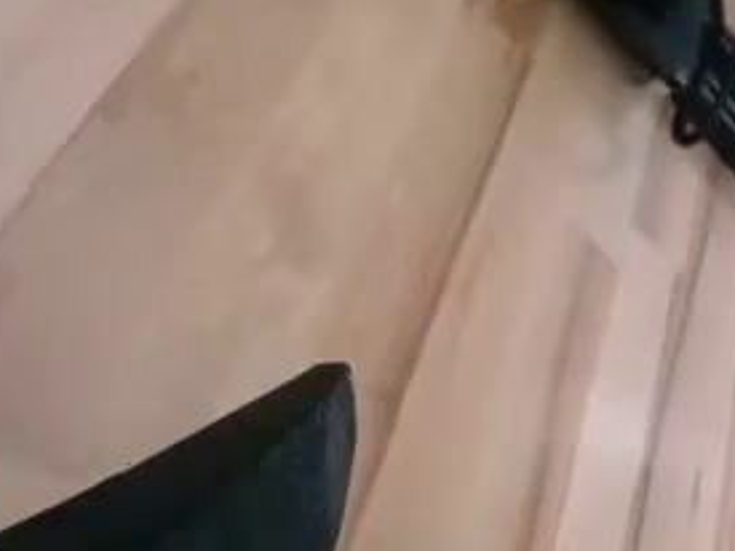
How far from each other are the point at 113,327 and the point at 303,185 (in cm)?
8.3

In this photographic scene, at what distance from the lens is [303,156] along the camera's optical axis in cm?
31.5

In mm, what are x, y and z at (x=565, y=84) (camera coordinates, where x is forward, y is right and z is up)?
(421, 98, 95)

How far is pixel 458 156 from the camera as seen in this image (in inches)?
14.27

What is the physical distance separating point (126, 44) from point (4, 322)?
9.3 centimetres

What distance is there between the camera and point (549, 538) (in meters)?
0.345

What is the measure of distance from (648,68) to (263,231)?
0.260 meters

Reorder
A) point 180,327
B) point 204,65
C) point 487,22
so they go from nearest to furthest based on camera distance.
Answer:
1. point 180,327
2. point 204,65
3. point 487,22

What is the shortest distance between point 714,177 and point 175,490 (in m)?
0.479

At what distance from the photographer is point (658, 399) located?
411 mm

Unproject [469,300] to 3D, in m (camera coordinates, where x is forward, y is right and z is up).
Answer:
(0.348, 0.042, -0.010)

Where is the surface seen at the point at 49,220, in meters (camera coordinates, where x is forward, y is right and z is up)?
(0.258, -0.084, 0.015)

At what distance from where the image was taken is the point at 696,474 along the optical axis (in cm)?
41.7

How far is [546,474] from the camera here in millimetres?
353

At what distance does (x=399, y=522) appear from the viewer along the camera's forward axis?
0.303 metres

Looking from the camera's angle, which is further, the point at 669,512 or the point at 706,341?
the point at 706,341

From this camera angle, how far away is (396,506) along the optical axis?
0.304 meters

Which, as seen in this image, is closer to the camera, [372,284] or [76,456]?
[76,456]

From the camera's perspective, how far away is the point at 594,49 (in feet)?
1.452

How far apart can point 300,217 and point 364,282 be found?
0.033 m

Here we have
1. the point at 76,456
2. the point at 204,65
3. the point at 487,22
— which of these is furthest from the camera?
the point at 487,22

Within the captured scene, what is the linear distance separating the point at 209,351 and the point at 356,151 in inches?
3.83

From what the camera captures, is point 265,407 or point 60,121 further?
point 60,121
